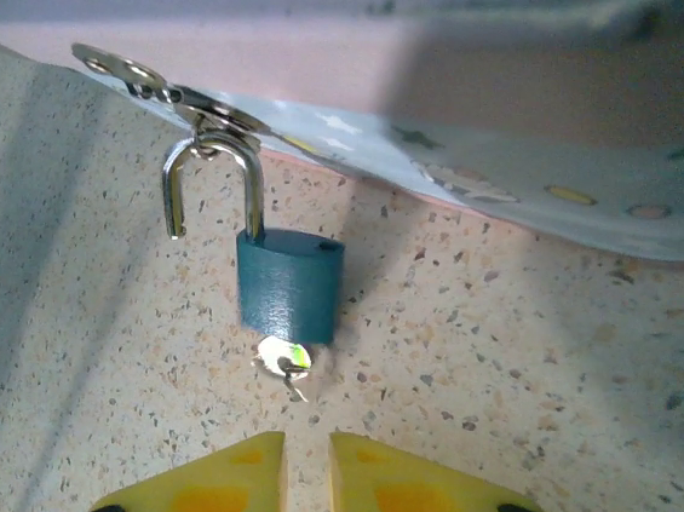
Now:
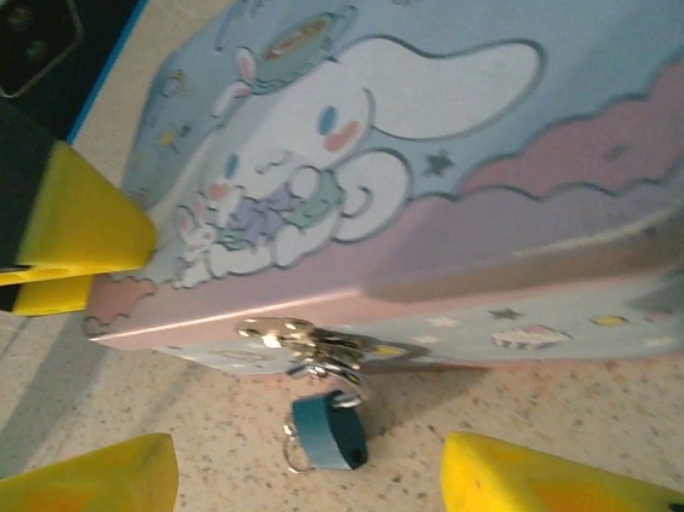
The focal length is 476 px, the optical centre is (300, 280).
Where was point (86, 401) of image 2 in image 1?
[15, 372]
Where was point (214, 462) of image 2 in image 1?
[181, 358]
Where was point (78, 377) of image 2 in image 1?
out of view
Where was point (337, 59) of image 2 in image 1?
out of view
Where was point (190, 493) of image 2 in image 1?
[160, 406]
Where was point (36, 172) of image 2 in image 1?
out of view
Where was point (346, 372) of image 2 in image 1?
moved
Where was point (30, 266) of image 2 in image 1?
moved
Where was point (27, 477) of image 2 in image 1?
on the gripper
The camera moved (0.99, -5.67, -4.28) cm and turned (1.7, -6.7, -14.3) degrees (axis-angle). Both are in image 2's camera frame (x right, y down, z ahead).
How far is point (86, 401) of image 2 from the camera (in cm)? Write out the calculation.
Match in image 1: (15, 372)
Lens distortion: small
With the camera's turn undone = (15, 372) rotated by (-1.7, 6.7, 14.3) degrees = (70, 318)
Shift in y = 318 - 401 = -83 px
Pixels from centre = 318 - 280 = 38 px
Depth = (focal length · move down - pixels from centre · move ahead) / shift = (476 · (-5.67) - 38 · (-4.28)) / (-83) = (-2698.92 - (-162.64)) / (-83) = -2536.28 / (-83) = 30.6 cm
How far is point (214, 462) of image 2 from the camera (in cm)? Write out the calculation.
Match in image 1: (181, 358)
Lens distortion: small
With the camera's turn undone = (181, 358) rotated by (-1.7, 6.7, 14.3) degrees = (221, 346)
Shift in y = 346 - 462 = -116 px
Pixels from centre = 346 - 280 = 66 px
Depth = (focal length · move down - pixels from centre · move ahead) / shift = (476 · (-5.67) - 66 · (-4.28)) / (-116) = (-2698.92 - (-282.48)) / (-116) = -2416.44 / (-116) = 20.8 cm
